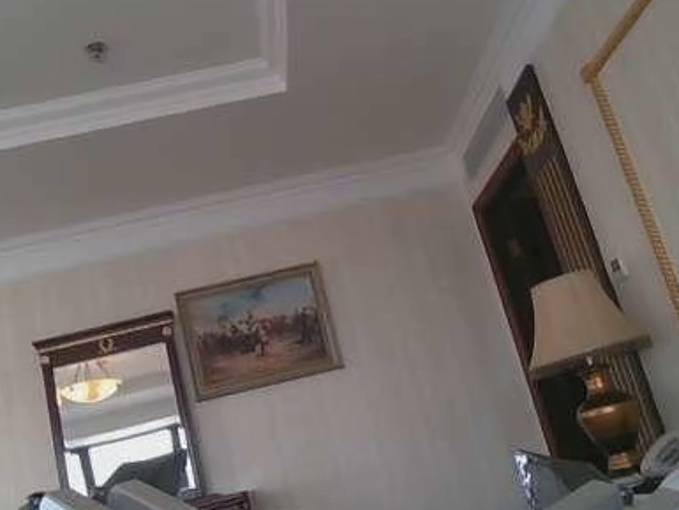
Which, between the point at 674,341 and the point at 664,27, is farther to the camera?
the point at 674,341

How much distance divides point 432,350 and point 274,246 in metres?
1.034

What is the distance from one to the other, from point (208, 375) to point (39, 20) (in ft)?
6.137

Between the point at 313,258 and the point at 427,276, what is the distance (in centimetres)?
63.8

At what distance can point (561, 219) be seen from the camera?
286.6cm

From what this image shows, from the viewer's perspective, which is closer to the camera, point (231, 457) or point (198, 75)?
point (198, 75)

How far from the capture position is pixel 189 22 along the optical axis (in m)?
2.666

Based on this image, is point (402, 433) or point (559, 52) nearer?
point (559, 52)

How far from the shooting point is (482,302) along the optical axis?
3.798m

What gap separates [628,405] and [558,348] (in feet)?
0.981

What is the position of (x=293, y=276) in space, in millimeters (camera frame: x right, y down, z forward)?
(-251, 119, 3769)

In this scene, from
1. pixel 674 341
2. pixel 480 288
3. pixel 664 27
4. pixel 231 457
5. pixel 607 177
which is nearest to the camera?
pixel 664 27

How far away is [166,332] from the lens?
141.02 inches

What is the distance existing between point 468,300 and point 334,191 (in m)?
0.967

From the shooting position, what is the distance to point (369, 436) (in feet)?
11.554

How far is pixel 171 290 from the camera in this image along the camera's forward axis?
12.144 feet

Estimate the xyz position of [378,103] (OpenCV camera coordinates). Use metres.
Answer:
(0.185, -0.726, 3.394)

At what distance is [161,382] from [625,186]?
236.6 centimetres

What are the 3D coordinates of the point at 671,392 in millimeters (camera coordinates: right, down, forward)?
(1140, 475, 2367)

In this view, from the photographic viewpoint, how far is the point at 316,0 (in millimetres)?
2589

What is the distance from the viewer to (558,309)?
94.77 inches

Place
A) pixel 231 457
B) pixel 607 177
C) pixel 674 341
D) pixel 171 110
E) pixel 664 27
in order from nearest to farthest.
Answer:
1. pixel 664 27
2. pixel 674 341
3. pixel 607 177
4. pixel 171 110
5. pixel 231 457

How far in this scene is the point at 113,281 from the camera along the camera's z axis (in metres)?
3.693
